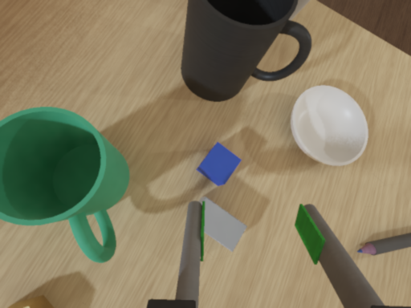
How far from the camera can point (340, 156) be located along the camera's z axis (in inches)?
9.67

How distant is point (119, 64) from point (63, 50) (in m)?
0.058

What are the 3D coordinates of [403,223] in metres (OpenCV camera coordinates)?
(0.238, 0.083, 0.257)

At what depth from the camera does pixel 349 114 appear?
0.840 feet

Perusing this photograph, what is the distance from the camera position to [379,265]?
0.789ft

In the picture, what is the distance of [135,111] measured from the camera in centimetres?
22.8

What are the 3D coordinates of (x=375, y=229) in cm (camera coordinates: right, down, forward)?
(19.7, 8.8, 24.9)

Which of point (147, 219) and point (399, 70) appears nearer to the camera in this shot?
point (147, 219)

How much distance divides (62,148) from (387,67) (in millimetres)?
419

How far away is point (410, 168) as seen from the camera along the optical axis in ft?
0.904

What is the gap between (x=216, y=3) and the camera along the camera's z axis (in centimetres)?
20.5

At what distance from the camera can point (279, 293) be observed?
216mm

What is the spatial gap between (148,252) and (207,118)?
0.150 meters

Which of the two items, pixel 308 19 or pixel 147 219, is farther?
pixel 308 19

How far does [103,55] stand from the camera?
23.4 cm

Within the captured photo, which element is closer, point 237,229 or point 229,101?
point 237,229
